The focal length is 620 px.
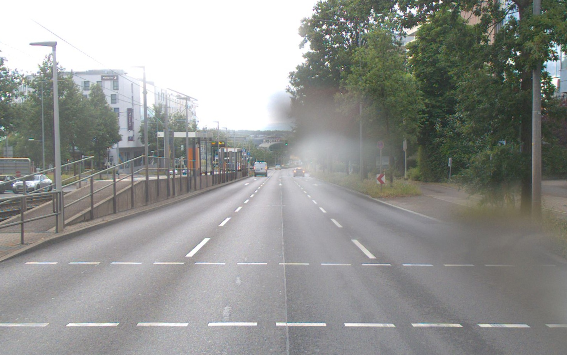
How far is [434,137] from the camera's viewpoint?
48.5 metres

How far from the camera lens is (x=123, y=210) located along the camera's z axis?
20842 millimetres

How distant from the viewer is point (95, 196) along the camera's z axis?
19.9 m

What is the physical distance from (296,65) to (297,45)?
9.77 ft

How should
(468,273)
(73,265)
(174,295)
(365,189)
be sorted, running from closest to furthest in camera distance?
(174,295)
(468,273)
(73,265)
(365,189)

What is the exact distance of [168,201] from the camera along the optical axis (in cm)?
2778

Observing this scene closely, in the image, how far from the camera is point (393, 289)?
8193 mm

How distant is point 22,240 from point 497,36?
471 inches

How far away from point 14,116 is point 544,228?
156 ft

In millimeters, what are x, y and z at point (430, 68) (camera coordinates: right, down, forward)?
(11374, -8017, 47966)

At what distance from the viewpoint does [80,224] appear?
52.2 feet

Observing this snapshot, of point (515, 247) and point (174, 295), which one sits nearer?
point (174, 295)

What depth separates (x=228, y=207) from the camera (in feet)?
83.3

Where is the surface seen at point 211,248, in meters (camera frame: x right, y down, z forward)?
(-1.41, 1.33, 12.26)

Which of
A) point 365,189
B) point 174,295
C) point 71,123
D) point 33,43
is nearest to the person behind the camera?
point 174,295

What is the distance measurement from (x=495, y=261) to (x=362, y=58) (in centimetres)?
2870

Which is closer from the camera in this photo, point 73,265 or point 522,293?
point 522,293

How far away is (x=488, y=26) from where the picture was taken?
17.8 meters

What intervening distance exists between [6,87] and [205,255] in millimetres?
48946

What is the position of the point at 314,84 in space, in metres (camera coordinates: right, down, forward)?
(2.29, -6.53, 45.55)

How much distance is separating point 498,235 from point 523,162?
2.78 m

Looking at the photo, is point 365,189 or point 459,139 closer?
point 365,189

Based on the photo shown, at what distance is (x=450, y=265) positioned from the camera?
10170mm
